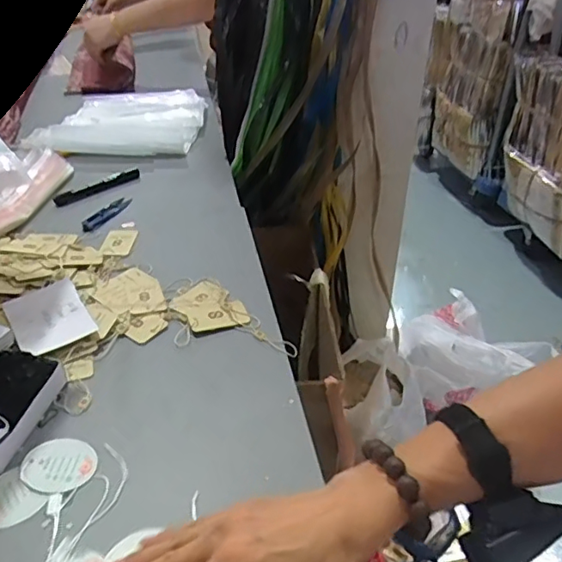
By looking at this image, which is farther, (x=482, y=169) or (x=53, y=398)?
(x=482, y=169)

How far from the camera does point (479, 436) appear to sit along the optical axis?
35.2 cm

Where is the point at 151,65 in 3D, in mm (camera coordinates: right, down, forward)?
(-395, -657, 1673)

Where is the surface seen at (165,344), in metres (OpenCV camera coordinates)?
(-0.119, 0.065, 0.566)

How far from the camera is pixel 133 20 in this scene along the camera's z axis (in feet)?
3.825

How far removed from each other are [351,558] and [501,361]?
0.953 metres

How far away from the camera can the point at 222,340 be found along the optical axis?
0.568 m

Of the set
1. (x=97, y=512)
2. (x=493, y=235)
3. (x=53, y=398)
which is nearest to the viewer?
(x=97, y=512)

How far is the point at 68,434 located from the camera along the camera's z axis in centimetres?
47.0

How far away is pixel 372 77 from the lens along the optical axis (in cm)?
92.7

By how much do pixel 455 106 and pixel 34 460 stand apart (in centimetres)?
191.4

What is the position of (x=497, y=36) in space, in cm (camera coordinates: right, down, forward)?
(67.2, -75.7, 169.7)

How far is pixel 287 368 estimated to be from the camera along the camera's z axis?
0.542 meters

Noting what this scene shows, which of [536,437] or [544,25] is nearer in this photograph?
[536,437]

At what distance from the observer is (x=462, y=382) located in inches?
47.16

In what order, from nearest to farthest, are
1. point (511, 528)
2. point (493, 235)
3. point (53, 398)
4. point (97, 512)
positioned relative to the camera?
point (511, 528), point (97, 512), point (53, 398), point (493, 235)

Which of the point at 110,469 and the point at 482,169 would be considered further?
the point at 482,169

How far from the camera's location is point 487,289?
195.7cm

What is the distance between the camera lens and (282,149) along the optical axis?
36.97 inches

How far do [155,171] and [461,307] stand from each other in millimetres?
788

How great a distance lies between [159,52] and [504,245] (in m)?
1.295

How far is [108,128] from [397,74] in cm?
52.1

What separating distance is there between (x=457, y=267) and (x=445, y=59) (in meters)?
0.773
